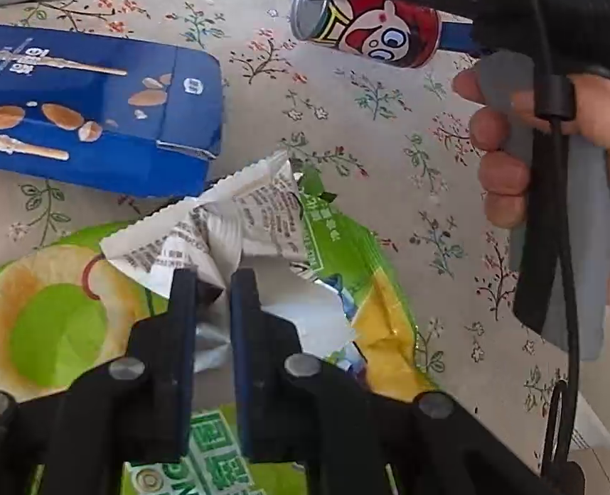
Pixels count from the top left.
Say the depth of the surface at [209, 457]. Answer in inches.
about 5.4 in

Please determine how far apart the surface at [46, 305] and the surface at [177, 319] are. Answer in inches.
about 2.7 in

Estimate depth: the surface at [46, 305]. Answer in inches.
about 5.1 in

